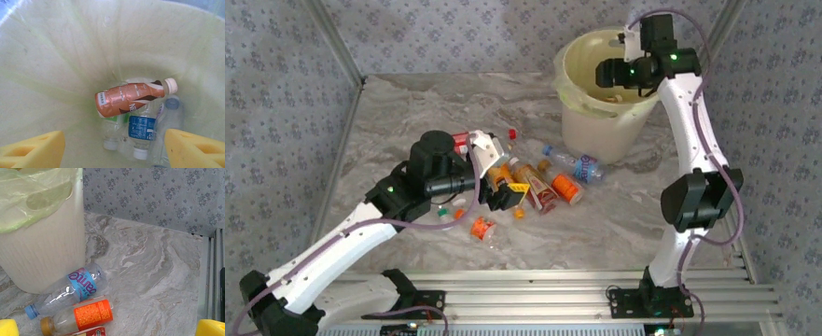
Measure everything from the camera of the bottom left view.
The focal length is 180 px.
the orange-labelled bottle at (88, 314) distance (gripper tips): 282 millimeters
